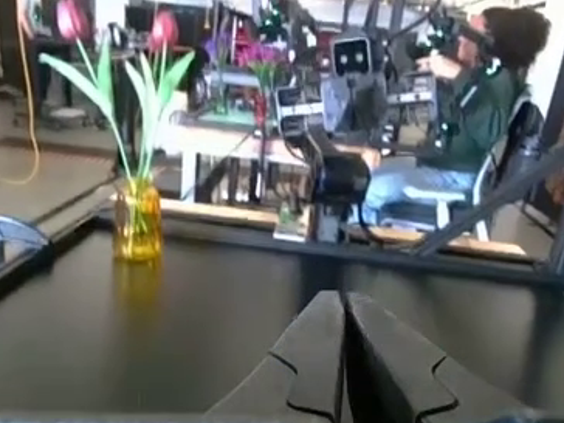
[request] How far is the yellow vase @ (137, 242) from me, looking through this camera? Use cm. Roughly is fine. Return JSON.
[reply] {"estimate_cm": 68}
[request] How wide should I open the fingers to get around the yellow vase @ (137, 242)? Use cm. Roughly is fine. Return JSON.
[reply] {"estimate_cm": 6}
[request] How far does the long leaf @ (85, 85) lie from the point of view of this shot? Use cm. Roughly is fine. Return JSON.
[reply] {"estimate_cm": 63}
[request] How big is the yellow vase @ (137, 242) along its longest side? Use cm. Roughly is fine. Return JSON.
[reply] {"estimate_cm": 11}
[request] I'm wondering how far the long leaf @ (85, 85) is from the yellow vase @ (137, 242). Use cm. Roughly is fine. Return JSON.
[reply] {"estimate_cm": 21}
